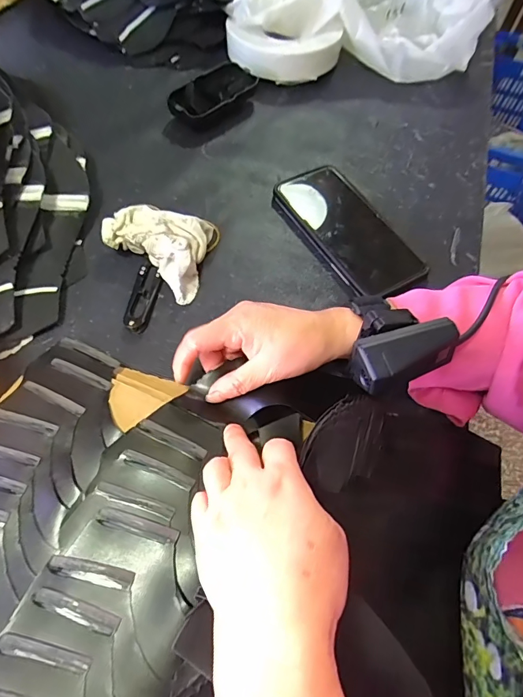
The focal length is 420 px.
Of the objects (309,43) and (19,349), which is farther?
(309,43)

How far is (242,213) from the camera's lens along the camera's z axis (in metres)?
0.42

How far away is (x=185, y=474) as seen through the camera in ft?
0.91

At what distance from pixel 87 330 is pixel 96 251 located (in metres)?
0.08

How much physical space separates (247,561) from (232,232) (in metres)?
0.31

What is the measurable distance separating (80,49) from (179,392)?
499 millimetres

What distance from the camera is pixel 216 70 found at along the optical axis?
51.1 centimetres

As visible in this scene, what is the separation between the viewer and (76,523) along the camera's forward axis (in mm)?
255

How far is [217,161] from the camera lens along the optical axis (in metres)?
0.46

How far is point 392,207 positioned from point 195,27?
35.6cm

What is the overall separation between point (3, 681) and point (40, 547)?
0.209ft

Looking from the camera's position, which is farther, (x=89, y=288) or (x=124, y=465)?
(x=89, y=288)

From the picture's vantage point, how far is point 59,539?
9.88 inches

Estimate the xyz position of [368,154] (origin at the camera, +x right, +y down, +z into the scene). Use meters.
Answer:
(0.121, -0.220, 0.476)

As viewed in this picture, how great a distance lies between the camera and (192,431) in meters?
0.29

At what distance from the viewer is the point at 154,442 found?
0.29 metres

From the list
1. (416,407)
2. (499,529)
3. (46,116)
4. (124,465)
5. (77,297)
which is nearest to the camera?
(499,529)

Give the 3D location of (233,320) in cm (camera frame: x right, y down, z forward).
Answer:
(-1.9, -1.9, 29.1)

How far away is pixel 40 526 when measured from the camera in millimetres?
254

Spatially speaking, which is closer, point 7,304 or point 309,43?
point 7,304

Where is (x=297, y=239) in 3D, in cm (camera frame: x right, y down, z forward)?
(3.5, -10.6, 41.0)

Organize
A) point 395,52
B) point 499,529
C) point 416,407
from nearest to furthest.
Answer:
point 499,529 < point 416,407 < point 395,52

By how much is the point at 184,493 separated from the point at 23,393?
13.9 cm
